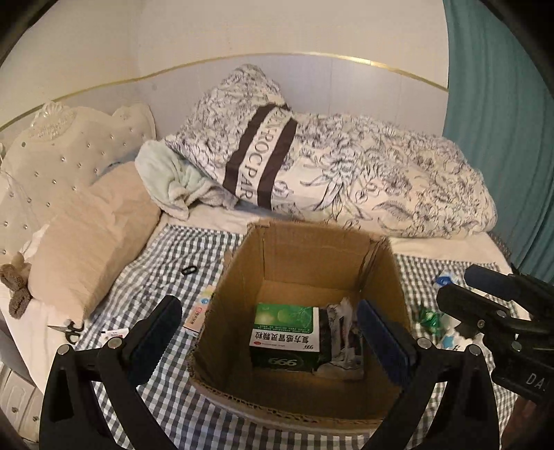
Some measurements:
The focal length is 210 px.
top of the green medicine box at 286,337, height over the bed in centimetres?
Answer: Its top is 8.0 centimetres up.
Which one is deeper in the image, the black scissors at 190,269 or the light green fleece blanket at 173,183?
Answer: The light green fleece blanket, it's more distant.
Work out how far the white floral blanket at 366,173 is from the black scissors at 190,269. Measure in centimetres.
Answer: 50.0 centimetres
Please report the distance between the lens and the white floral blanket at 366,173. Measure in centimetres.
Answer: Approximately 50.9 centimetres.
